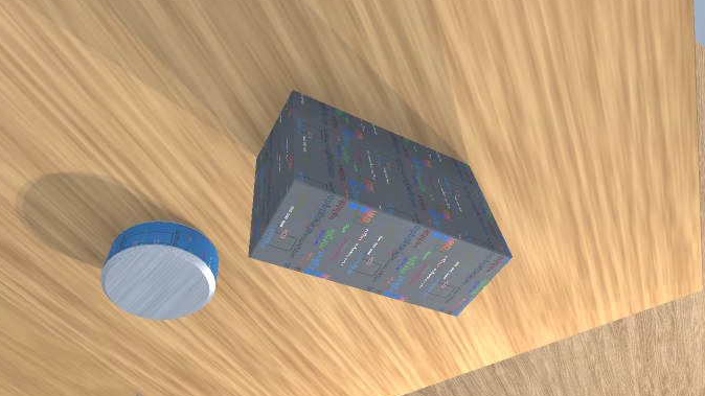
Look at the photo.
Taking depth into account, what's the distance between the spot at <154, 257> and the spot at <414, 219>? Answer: 20.5 cm
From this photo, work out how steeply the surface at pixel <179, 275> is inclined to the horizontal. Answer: 0°
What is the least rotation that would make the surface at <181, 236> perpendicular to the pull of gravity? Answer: 90°
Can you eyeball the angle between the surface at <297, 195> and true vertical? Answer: 90°
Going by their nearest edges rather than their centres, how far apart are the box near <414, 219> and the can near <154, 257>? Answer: 8.3 cm
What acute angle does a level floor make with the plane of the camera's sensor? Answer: 40°
